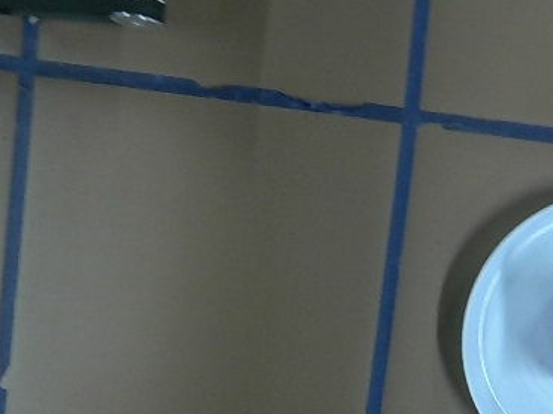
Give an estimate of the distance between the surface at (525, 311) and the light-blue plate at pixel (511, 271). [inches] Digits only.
1.1
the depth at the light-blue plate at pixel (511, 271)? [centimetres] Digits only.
42.6
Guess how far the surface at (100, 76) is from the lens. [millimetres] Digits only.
466
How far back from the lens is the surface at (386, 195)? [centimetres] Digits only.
44.4
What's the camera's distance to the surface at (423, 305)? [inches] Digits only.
17.4
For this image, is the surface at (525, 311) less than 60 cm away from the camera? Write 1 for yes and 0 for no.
1
